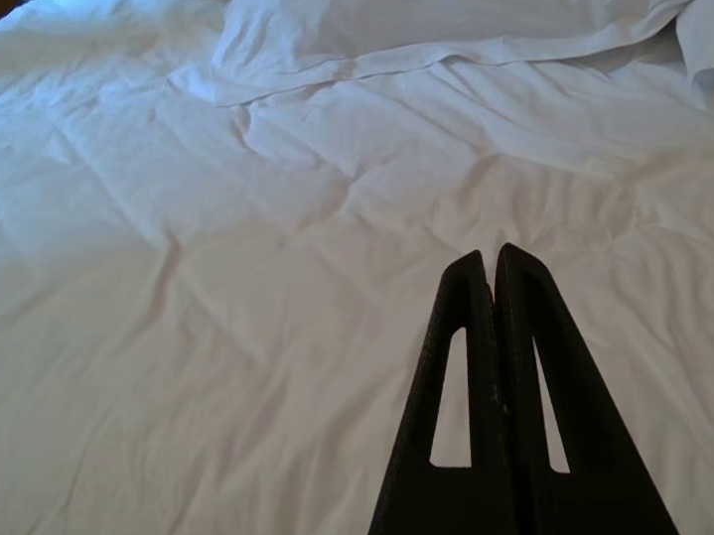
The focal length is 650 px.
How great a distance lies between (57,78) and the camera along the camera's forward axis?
94.8cm

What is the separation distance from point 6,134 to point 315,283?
49.6 cm

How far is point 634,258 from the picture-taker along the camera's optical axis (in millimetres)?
561

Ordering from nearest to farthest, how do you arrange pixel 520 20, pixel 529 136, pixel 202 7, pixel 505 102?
pixel 529 136, pixel 505 102, pixel 520 20, pixel 202 7

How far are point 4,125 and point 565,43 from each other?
727 millimetres

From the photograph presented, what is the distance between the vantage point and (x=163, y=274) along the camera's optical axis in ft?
2.00

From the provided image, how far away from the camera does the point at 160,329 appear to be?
555 mm

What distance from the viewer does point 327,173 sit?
2.353 ft

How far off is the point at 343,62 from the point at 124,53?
336mm

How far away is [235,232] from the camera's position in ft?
2.12

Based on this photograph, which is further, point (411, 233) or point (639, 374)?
point (411, 233)

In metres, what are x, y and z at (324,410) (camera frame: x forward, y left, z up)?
(0.472, 0.022, -0.104)

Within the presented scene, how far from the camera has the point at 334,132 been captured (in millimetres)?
785

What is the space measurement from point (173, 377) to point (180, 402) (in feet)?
0.09

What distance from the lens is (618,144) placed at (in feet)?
2.32

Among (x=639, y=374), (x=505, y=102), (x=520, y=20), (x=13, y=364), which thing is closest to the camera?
(x=639, y=374)

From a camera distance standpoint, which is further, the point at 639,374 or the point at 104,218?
the point at 104,218

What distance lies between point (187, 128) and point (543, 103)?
439 millimetres

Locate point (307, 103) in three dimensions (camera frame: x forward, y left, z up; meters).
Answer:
(0.847, 0.060, 0.209)

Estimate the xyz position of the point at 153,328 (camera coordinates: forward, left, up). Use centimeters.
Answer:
(55.6, 16.6, -5.1)

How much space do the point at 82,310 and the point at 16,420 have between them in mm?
111

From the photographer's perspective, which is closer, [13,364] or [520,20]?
[13,364]

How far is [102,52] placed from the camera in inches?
39.71
